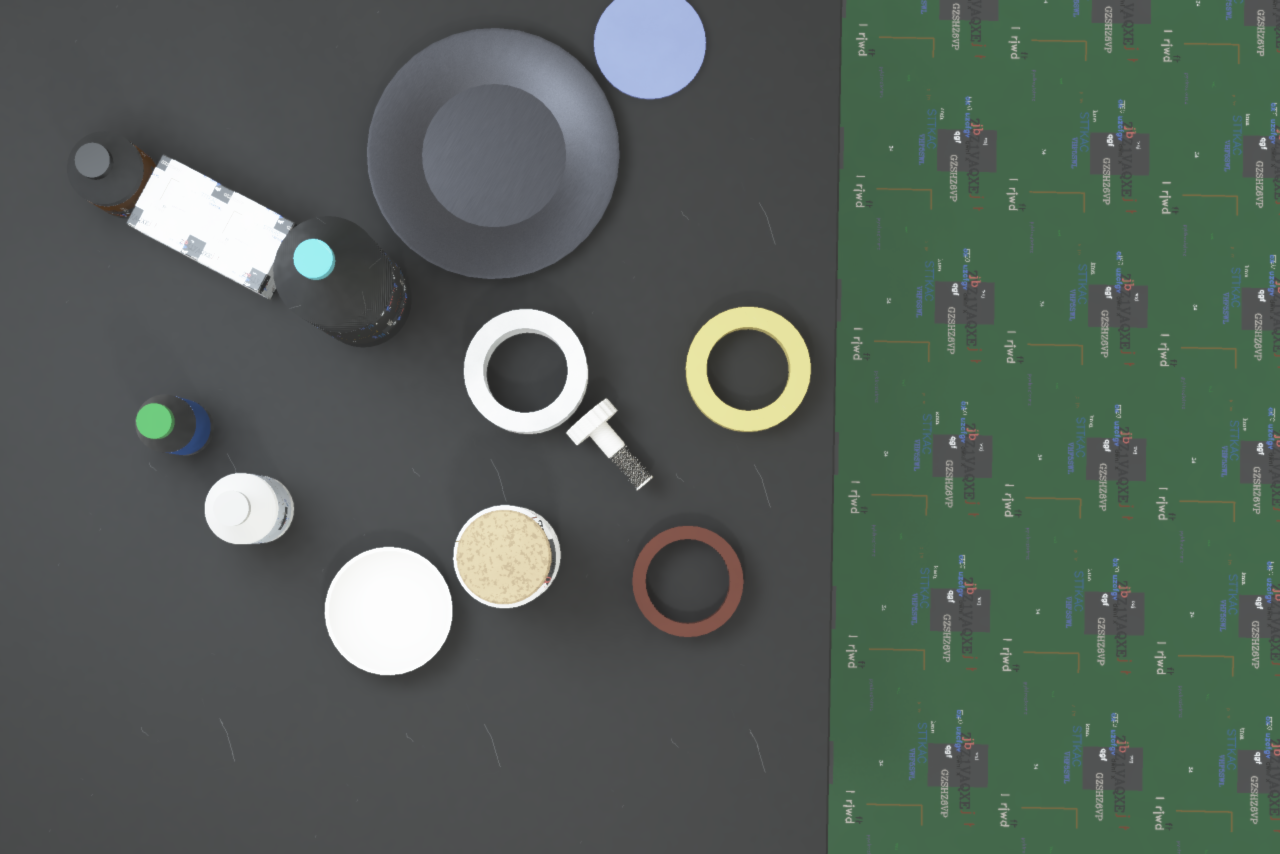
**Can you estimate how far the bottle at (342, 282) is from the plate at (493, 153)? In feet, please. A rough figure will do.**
1 foot

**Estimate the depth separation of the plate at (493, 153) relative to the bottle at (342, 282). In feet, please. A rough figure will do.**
1 foot

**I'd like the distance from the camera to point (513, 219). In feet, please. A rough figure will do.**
7 feet

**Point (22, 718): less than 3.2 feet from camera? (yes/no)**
No

